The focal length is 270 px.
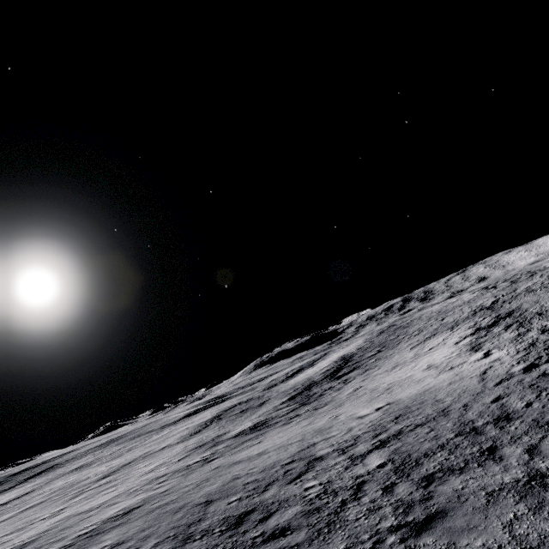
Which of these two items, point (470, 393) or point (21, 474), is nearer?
point (470, 393)

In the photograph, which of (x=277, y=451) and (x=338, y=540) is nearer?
(x=338, y=540)

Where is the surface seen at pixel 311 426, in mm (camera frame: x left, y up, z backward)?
(-2392, -9759, -17594)

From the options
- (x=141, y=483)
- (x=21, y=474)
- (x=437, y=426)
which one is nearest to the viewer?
(x=437, y=426)

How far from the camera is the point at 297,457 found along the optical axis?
13.2 meters

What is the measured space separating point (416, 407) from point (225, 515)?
1001 cm

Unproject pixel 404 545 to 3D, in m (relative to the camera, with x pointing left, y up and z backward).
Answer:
(-2.89, -6.03, -6.10)

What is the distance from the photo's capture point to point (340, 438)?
1366 cm

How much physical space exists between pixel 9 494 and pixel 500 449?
64.5 meters

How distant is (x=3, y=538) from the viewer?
687 inches

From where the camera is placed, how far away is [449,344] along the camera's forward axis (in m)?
25.8

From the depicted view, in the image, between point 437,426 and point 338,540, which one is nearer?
point 338,540

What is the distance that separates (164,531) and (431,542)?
9.66 metres

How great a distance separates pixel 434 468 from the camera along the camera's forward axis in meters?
8.46

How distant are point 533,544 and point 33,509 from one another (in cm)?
3494

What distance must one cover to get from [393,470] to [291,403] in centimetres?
2125

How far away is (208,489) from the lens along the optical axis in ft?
42.9

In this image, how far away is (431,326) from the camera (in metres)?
37.0

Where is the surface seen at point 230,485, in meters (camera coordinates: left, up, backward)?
(2.03, -9.72, -12.62)

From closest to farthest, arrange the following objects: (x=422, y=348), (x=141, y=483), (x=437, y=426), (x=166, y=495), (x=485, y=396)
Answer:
(x=437, y=426), (x=485, y=396), (x=166, y=495), (x=141, y=483), (x=422, y=348)

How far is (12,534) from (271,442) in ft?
57.5

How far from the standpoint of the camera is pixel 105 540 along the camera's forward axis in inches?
445

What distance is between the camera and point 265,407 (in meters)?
32.6
